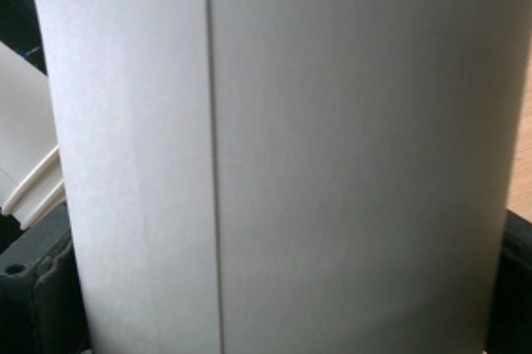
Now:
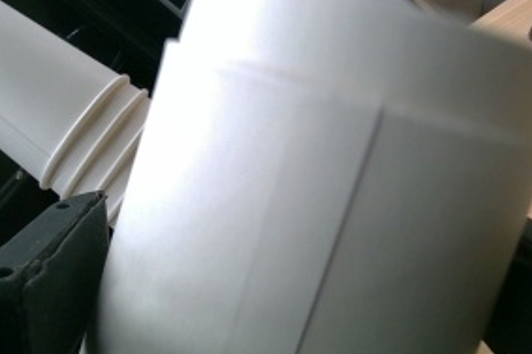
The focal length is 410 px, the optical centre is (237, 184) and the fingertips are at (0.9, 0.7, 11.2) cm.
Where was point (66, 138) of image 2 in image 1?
[35, 171]
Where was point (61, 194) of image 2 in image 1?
[23, 221]
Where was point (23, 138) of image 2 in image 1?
out of view
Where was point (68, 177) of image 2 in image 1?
[33, 207]
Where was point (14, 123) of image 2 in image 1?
out of view
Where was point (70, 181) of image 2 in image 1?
[35, 211]
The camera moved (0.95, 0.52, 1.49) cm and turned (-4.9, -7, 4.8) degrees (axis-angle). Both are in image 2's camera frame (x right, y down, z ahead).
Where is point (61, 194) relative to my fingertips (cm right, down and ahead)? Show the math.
In image 1: (23, 221)
Lens distortion: small
With the camera's turn undone = (23, 221) rotated by (4.9, 7, -4.8) degrees = (86, 200)
Shift in x = 86 - 61 = 25 px
Pixels from centre = 86 - 237 = -151 px
Depth = (focal length × move right - pixels from centre × move ahead) / shift = (410 × 0.95 - (-151) × 1.49) / 25 = (389.5 - (-224.99)) / 25 = 614.49 / 25 = 24.6 cm
Right of the camera ≈ -10.7 cm
Down from the camera ≈ 0.7 cm
From the fingertips = (right, down, depth) - fingertips = (-10.7, 0.7, 24.6) - (0.9, 0.7, 11.2) = (-11.6, 0.0, 13.4) cm
Would the fingertips close on that exact spot? no
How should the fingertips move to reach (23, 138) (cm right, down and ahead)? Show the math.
In image 1: out of view, so can't triangulate
Estimated depth ≈ 23.4 cm
Right of the camera = (x - centre x) × depth / focal length = (23 - 237) × 23.4 / 410 = -12.2 cm
Down from the camera = (y - centre y) × depth / focal length = (138 - 184) × 23.4 / 410 = -2.6 cm
From the fingertips = (right, down, depth) - fingertips = (-12.2, -2.6, 23.4) - (0.9, 0.7, 11.2) = (-13.1, -3.3, 12.2) cm
Would the fingertips close on that exact spot? no
